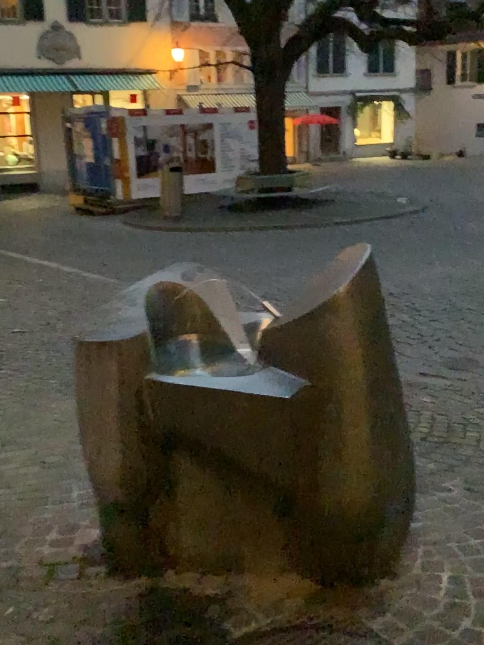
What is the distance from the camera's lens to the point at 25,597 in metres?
2.72

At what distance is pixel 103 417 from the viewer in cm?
273

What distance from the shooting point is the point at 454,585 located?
2791 mm

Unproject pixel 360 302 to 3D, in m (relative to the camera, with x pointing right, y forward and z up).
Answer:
(0.39, 2.59, 0.07)

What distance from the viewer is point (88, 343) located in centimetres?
272

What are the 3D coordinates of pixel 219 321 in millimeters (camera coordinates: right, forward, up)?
(-90, 3129, 6)

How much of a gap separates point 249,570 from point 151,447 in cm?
57

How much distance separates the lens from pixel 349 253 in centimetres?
257

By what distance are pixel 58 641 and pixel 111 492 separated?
0.53 metres

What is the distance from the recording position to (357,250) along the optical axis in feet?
8.45

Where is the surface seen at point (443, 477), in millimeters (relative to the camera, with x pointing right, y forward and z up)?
(955, 3754, -735)

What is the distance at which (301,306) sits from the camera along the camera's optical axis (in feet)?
8.82

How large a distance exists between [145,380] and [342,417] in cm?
69

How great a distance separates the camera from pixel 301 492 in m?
2.63

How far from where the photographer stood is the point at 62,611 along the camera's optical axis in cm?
264
